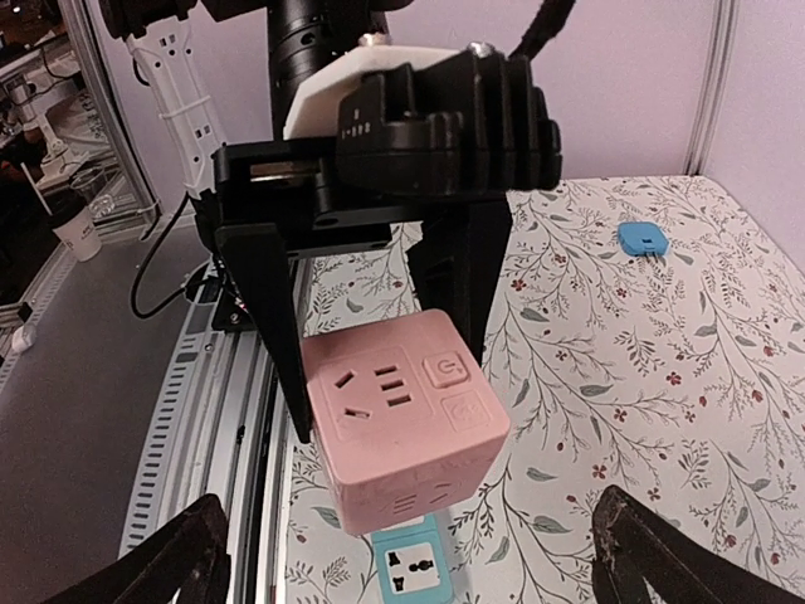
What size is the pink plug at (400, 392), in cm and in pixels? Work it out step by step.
Real span: about 7.2 cm
Edge pixels: (378, 322), (437, 510)
Apparent span = sqrt((437 - 378)^2 + (510 - 322)^2) = 197 px
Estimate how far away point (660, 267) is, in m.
0.49
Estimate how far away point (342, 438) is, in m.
0.12
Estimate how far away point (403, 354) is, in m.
0.15
